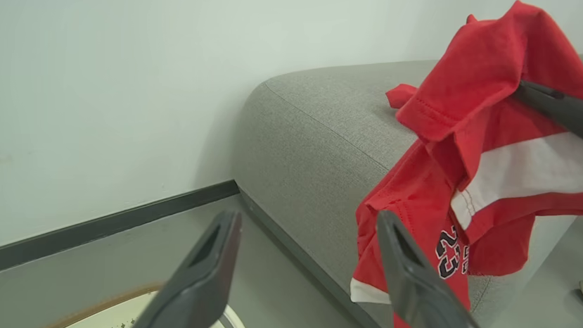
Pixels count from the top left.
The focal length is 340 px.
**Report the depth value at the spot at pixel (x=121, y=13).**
20.9 in

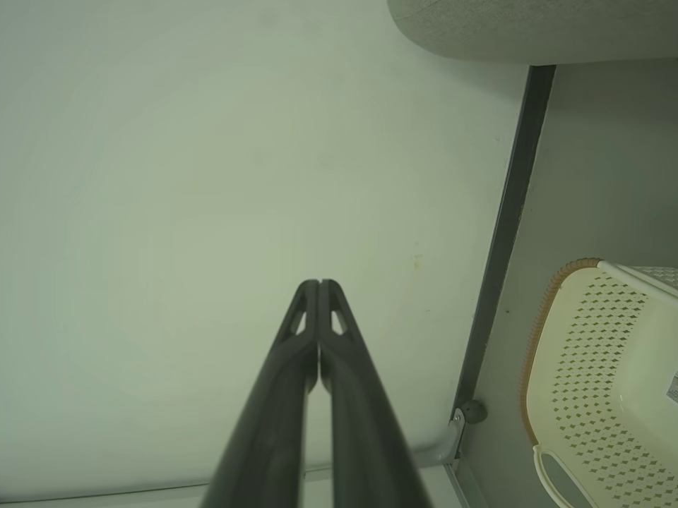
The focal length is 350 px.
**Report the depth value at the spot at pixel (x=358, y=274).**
27.8 in

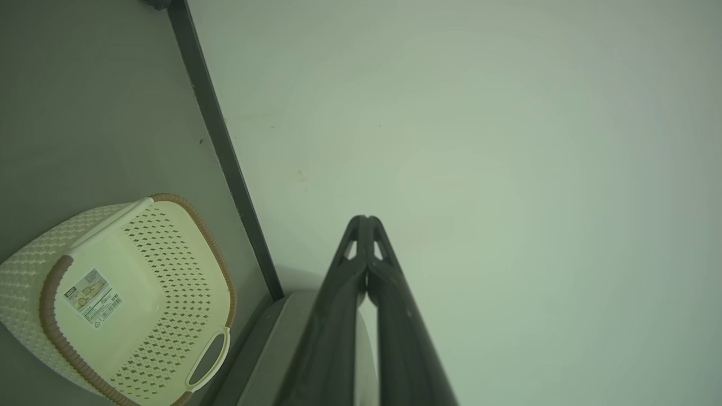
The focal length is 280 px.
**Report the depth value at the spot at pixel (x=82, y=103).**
15.5 in

